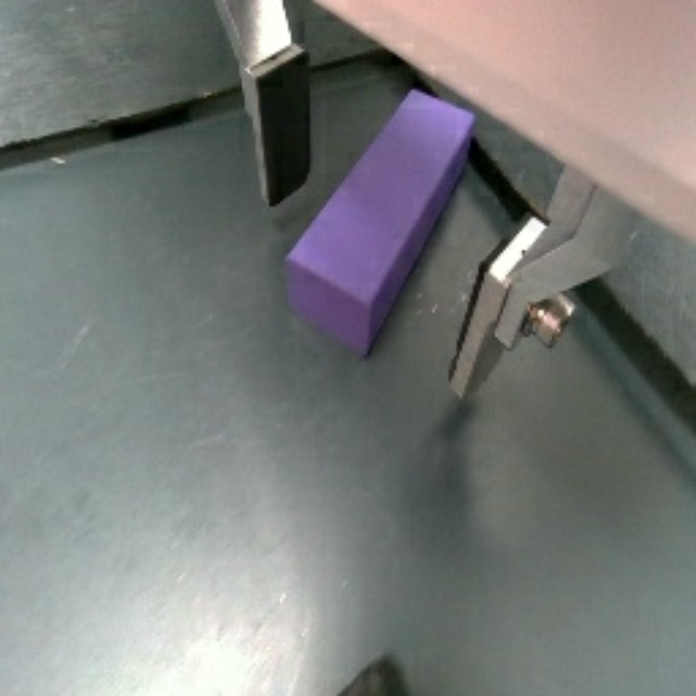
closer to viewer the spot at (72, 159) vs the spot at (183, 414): spot at (183, 414)
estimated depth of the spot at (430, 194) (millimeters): 159
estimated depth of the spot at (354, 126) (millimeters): 216
